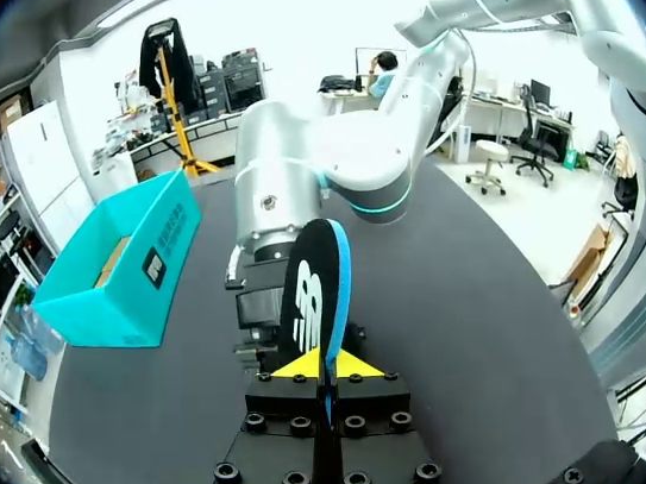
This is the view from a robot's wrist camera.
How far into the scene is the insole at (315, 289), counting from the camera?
about 12.3 centimetres
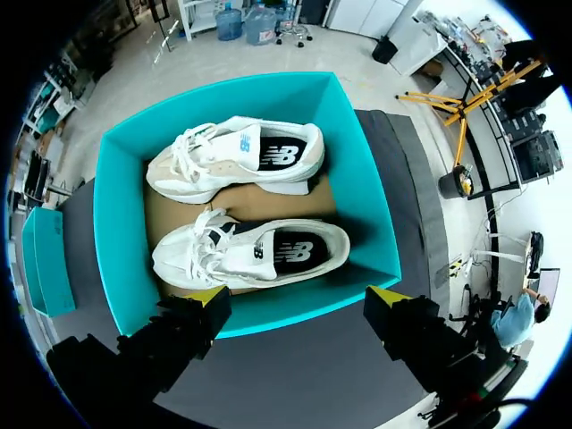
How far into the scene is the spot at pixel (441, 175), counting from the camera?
about 135.5 centimetres
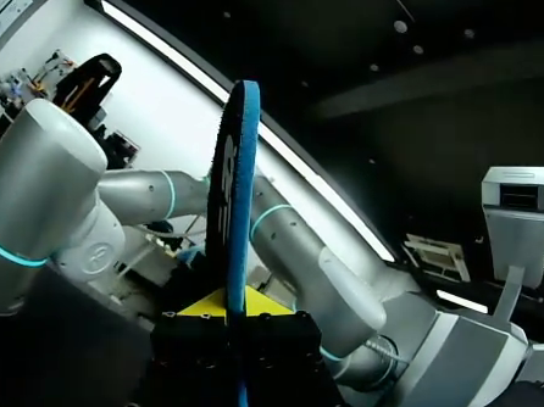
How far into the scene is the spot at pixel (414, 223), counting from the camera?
about 400.9 centimetres
